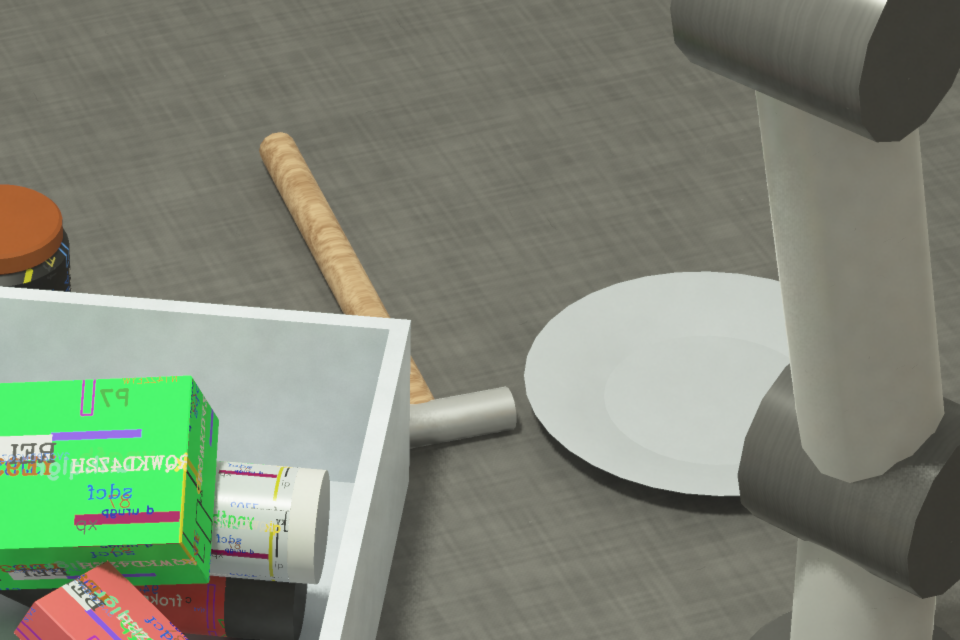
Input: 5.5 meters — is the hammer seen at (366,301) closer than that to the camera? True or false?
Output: true
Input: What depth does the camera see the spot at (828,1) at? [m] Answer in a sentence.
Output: Its depth is about 2.06 meters.
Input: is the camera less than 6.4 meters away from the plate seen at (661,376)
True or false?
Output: true
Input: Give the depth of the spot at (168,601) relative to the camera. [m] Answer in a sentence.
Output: The camera is 2.48 meters from the spot at (168,601).
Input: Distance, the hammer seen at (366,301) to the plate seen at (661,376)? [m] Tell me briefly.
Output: Around 0.19 meters.
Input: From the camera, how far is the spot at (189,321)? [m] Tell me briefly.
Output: 2.58 meters, roughly.
